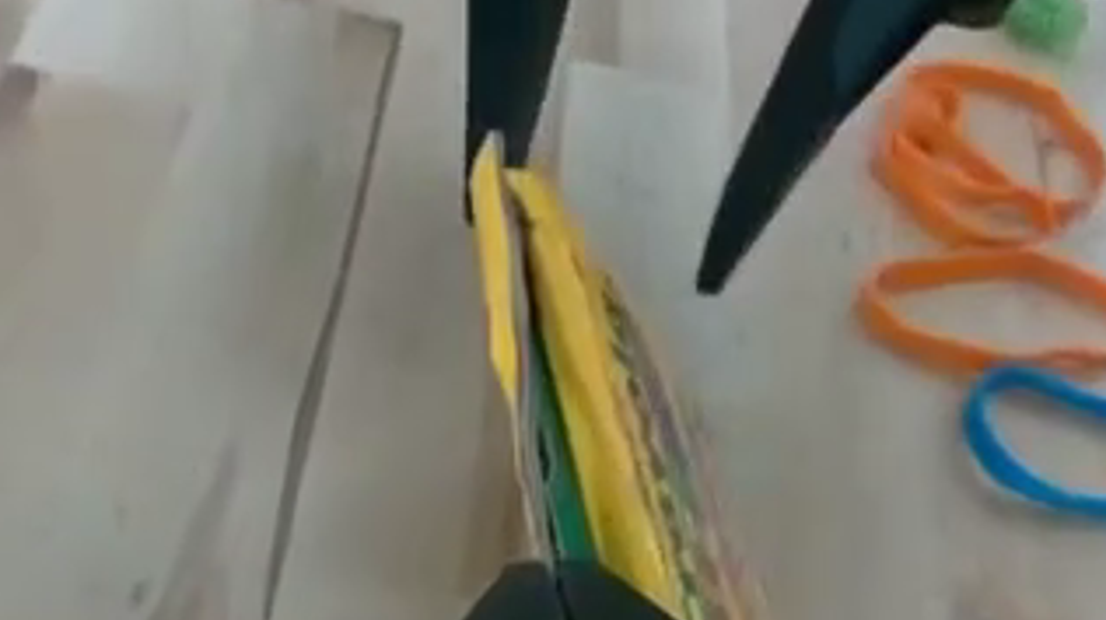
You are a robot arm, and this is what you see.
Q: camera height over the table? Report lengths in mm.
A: Roughly 192 mm.
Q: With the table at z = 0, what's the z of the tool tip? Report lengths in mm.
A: Roughly 93 mm.
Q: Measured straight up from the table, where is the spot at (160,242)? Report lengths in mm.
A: Roughly 0 mm.
